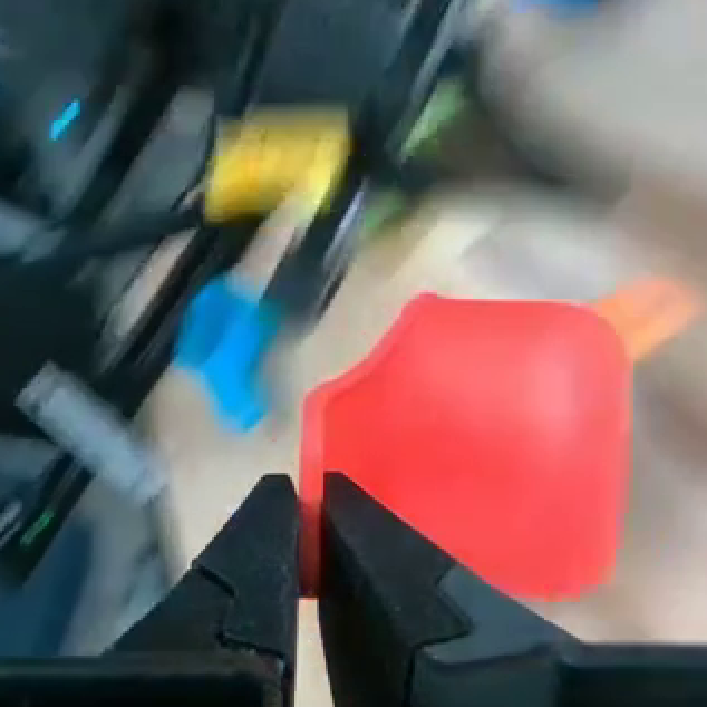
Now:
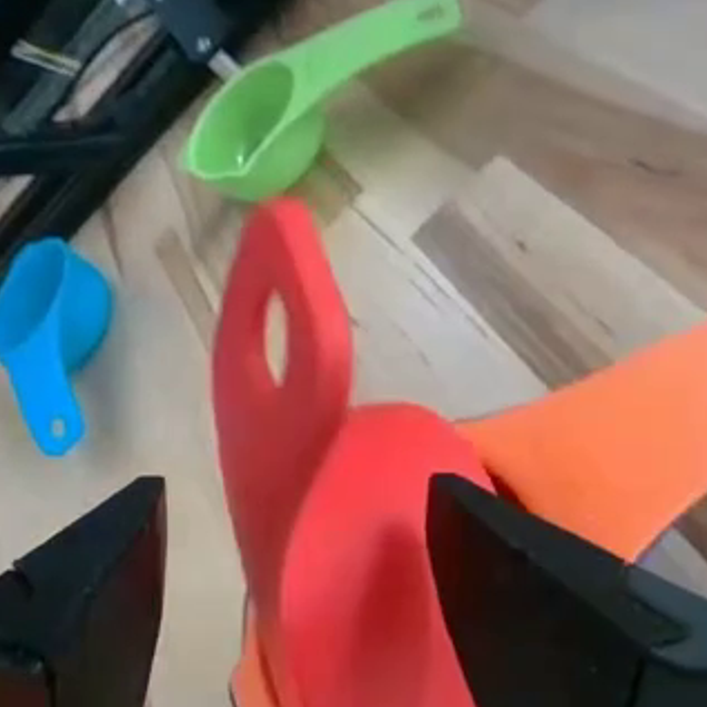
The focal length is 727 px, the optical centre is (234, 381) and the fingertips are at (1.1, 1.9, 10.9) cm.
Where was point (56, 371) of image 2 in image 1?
[236, 373]
